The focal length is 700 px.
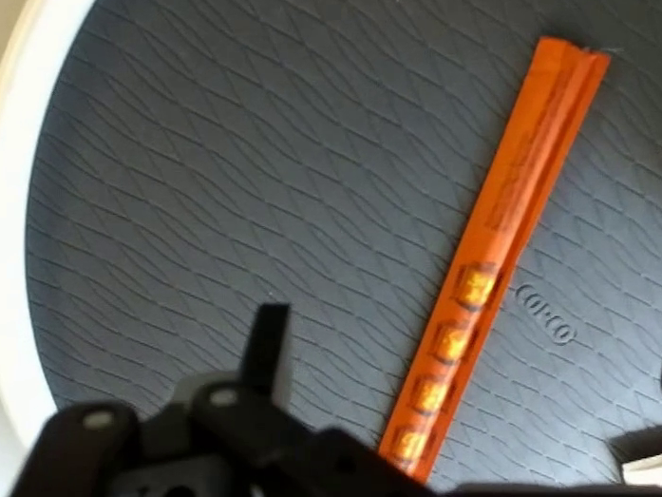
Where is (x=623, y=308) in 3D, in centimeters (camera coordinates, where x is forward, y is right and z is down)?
(29.1, 12.4, 2.5)

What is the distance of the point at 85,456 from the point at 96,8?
184 mm

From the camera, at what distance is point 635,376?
302mm

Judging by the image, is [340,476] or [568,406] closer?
[340,476]

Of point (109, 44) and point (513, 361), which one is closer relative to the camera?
point (109, 44)

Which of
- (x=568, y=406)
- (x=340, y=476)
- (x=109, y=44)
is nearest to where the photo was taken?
(x=340, y=476)

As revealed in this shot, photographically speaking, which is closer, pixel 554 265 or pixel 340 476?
pixel 340 476

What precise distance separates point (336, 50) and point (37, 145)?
0.112 meters

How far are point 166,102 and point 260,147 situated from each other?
37mm

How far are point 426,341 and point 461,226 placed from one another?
52 millimetres

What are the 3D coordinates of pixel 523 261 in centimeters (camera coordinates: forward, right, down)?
(28.1, 7.8, 0.5)

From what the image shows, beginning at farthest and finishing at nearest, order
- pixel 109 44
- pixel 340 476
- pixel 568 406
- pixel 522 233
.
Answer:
1. pixel 568 406
2. pixel 522 233
3. pixel 109 44
4. pixel 340 476

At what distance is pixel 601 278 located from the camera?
28.6cm

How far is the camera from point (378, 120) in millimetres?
258

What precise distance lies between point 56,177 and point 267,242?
8.1 centimetres

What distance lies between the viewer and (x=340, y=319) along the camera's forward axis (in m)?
0.289

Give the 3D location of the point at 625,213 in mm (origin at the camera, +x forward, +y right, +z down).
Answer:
(275, 117, -14)

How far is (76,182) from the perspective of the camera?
26.0 centimetres

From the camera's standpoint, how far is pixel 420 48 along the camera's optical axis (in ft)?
0.817

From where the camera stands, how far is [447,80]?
0.831 feet

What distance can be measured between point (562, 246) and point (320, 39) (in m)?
0.126

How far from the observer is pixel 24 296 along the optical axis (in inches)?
10.69

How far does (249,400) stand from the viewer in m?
0.114
